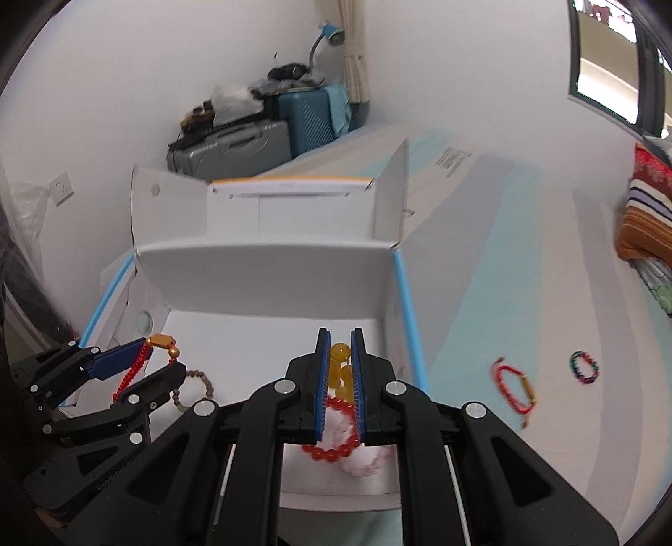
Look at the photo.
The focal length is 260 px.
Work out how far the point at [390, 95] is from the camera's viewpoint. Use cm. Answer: 104.2
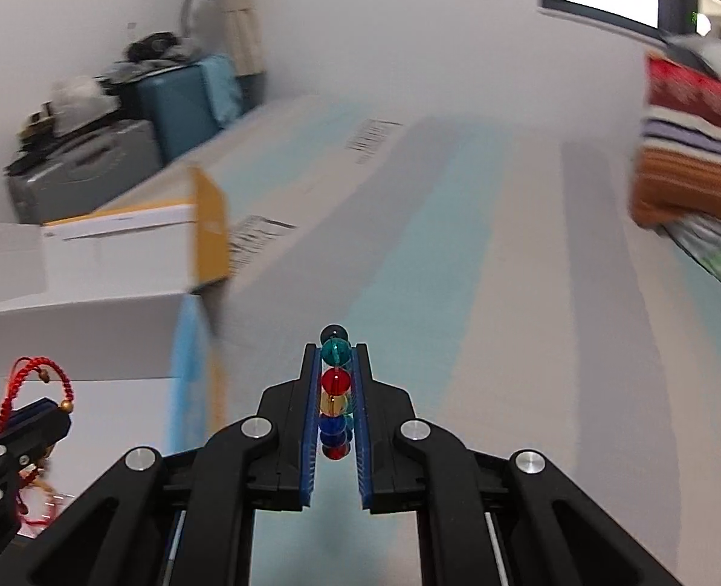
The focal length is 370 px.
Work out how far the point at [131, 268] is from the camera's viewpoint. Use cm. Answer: 49.6
